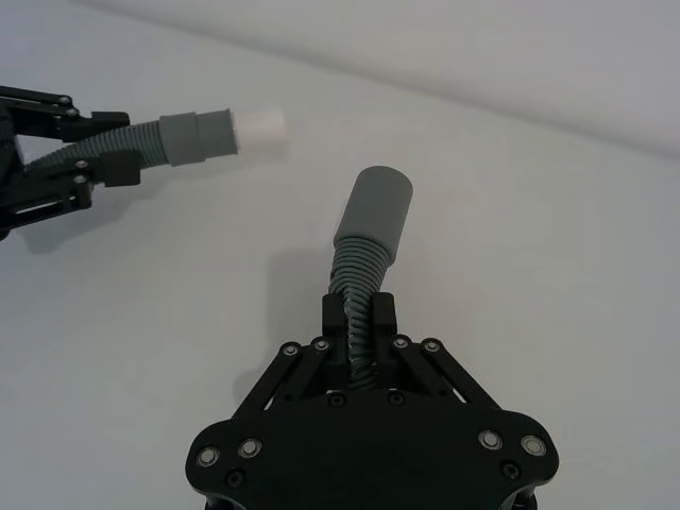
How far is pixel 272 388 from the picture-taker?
5.17 inches

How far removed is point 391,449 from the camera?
0.10 metres

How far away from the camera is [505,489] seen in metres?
0.09

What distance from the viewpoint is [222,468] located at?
0.10m

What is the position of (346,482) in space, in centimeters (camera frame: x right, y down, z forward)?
(0.1, 5.2, 9.5)

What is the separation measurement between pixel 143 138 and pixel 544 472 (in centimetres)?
20.7

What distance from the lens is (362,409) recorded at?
11.6 centimetres

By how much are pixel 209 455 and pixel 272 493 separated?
2.0 centimetres

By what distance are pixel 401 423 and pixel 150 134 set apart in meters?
0.18

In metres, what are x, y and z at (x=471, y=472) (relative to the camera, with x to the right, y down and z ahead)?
(0.030, 0.051, 0.097)

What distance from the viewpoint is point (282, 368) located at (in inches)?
5.45

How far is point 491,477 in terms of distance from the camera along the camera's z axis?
0.315 ft

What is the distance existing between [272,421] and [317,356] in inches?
1.30

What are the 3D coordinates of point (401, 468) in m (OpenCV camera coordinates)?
(0.014, 0.050, 0.098)

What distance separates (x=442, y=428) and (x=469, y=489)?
0.02m

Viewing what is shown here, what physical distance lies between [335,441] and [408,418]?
0.069ft

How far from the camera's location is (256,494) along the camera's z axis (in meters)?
0.09

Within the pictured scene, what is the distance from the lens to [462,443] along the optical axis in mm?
103
